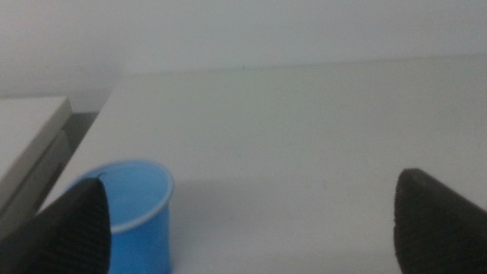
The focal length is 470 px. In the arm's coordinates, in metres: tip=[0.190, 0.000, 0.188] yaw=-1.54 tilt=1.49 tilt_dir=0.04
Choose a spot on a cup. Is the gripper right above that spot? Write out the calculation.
Cup: pixel (138, 184)
Spot straight below the gripper: below the picture
Error right in the picture ≈ -0.082 m
Error up in the picture ≈ 0.172 m
Picture right, in the arm's axes = (cos(yaw), sin(yaw)) = (cos(-1.54), sin(-1.54)) = (0.031, -1.000)
Picture up, in the arm's axes = (-sin(yaw), cos(yaw)) = (1.000, 0.031)
Move = error right × picture right + error up × picture up = -0.082 × (0.031, -1.000) + 0.172 × (1.000, 0.031) = (0.169, 0.087) m
Target = tip + move = (0.190, 0.000) + (0.169, 0.087) = (0.359, 0.087) m
Length of the move = √(0.169² + 0.087²) = 0.190 m
Lined up (within 0.02 m)? 0.190 ≥ 0.02, so no
